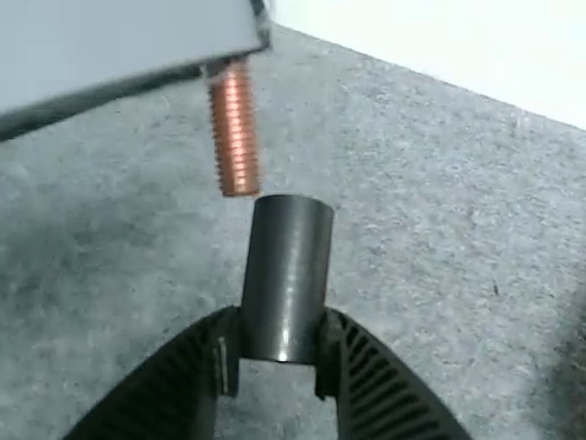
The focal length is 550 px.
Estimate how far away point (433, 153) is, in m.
0.37
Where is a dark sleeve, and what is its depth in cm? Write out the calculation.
Location: (287, 274)
Endpoints: (276, 362), (294, 195)
Apparent span = √((294 − 276)² + (362 − 195)²) = 168 px
True span ≈ 3.9 cm
Distance = focal length × true span / apparent span = 550 × 3.9 / 168 = 12.8 cm
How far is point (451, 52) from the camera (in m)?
0.45
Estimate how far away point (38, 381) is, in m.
0.21
